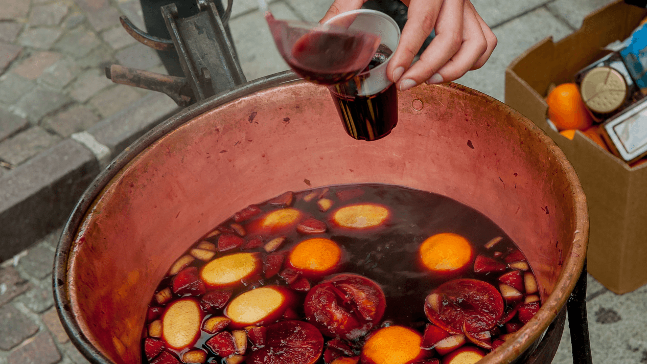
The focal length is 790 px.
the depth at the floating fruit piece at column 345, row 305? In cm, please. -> About 75.3 centimeters
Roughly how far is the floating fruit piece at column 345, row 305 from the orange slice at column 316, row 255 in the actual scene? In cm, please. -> About 7.5 centimeters
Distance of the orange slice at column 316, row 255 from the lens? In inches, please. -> About 31.8 inches
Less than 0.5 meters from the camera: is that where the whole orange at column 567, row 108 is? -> No
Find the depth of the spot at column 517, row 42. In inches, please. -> About 59.0 inches
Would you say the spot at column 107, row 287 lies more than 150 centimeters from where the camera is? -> No
